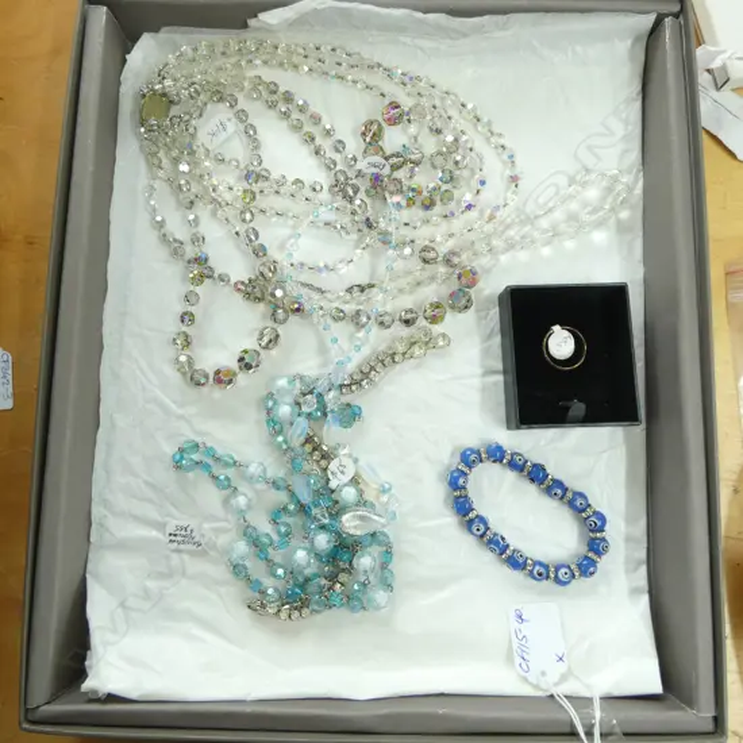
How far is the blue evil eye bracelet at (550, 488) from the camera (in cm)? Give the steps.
Endpoints: (451, 467), (598, 567)
Physical span ≈ 8.7 cm
Span in the image = √((598 − 451)² + (567 − 467)²) = 178 px
Focal length ≈ 660 px
Distance = focal length × physical span / span in the image = 660 × 8.7 / 178 = 32.3 cm
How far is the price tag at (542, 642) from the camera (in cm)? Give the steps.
Endpoints: (536, 603), (547, 692)
Physical span ≈ 4.1 cm
Span in the image = √((547 − 536)² + (692 − 603)²) = 90 px
Distance = focal length × physical span / span in the image = 660 × 4.1 / 90 = 30.1 cm
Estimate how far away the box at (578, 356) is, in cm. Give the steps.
Endpoints: (568, 284), (568, 426)
Physical span ≈ 6.7 cm
Span in the image = 426 − 284 = 142 px
Distance = focal length × physical span / span in the image = 660 × 6.7 / 142 = 31.1 cm
